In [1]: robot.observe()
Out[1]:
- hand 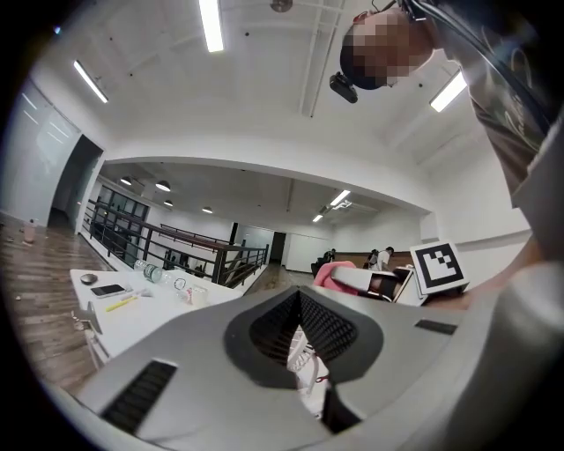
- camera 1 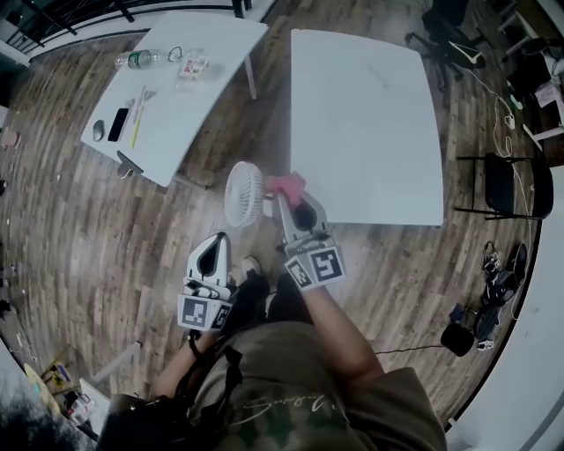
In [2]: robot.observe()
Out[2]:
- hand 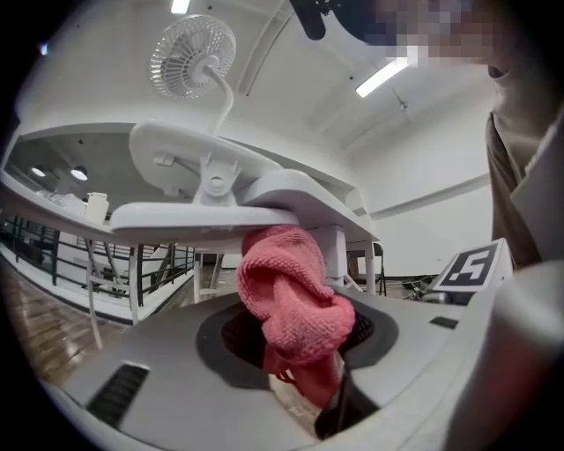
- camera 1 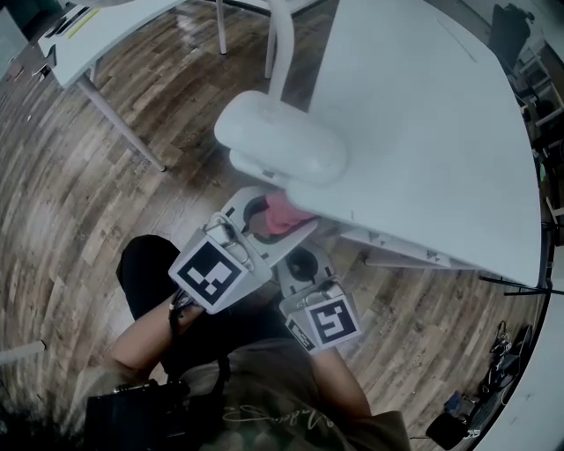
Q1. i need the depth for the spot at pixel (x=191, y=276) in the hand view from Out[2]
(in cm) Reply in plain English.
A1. Roughly 302 centimetres.

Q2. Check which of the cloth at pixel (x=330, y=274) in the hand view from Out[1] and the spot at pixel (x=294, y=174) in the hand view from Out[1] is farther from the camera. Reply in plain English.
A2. I think the spot at pixel (x=294, y=174) in the hand view from Out[1].

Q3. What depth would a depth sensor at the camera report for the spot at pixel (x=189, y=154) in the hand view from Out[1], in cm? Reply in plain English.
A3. Approximately 164 centimetres.

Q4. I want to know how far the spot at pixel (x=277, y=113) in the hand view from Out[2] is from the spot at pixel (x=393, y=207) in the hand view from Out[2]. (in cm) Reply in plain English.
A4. They're about 281 centimetres apart.

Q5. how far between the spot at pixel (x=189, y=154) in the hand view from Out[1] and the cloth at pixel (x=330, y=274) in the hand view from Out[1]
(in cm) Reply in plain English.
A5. Estimated: 247 centimetres.

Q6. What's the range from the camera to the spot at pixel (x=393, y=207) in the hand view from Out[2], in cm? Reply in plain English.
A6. I'd say 222 centimetres.

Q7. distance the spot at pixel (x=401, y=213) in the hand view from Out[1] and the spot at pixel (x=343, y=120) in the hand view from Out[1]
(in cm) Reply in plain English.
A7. About 273 centimetres apart.

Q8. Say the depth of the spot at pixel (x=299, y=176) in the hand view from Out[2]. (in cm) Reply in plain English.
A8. Looks like 7 centimetres.

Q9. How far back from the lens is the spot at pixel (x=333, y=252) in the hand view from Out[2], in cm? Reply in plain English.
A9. Around 15 centimetres.

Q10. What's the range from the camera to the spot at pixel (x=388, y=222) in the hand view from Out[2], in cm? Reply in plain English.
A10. Around 234 centimetres.

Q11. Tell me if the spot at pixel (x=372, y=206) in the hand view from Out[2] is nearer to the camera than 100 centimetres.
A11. No

